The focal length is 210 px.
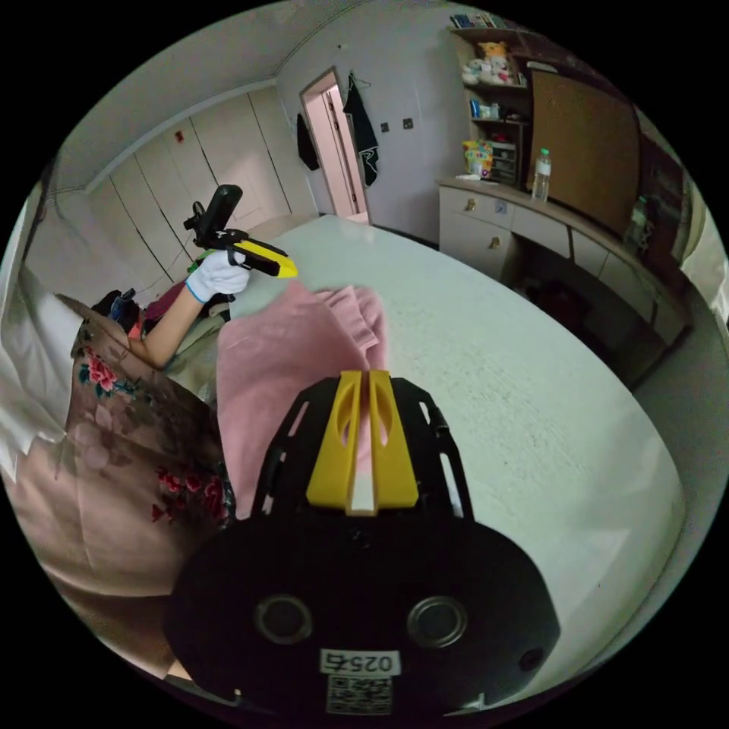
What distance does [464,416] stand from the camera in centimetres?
24.7

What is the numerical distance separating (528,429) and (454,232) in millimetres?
1259

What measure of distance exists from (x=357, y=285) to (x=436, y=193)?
1722 millimetres

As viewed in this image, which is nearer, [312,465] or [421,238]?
[312,465]

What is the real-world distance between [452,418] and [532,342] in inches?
7.58

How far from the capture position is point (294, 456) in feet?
0.235

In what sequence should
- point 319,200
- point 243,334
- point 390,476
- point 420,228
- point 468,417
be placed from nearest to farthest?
1. point 390,476
2. point 468,417
3. point 243,334
4. point 420,228
5. point 319,200

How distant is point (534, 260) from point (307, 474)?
1780mm

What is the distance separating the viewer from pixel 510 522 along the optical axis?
16.9 cm

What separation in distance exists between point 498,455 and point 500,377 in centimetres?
10.8

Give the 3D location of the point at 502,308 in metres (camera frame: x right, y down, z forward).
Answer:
(0.239, -0.115, 0.322)

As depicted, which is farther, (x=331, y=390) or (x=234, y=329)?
(x=234, y=329)

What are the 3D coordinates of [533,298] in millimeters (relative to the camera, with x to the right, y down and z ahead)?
(1175, -534, 1175)

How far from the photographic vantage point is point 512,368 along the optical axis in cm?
26.4

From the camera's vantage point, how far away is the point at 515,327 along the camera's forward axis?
0.976 ft

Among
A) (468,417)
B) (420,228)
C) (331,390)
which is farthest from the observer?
(420,228)

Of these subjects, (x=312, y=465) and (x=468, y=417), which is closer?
(x=312, y=465)

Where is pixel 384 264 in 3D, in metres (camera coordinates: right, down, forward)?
(0.041, -0.248, 0.449)

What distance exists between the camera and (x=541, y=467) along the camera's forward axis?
0.624 ft

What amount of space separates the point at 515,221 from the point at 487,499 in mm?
1149

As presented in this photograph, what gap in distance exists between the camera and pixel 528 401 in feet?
0.771

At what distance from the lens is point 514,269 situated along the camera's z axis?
1.042m

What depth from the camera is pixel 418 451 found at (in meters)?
0.074
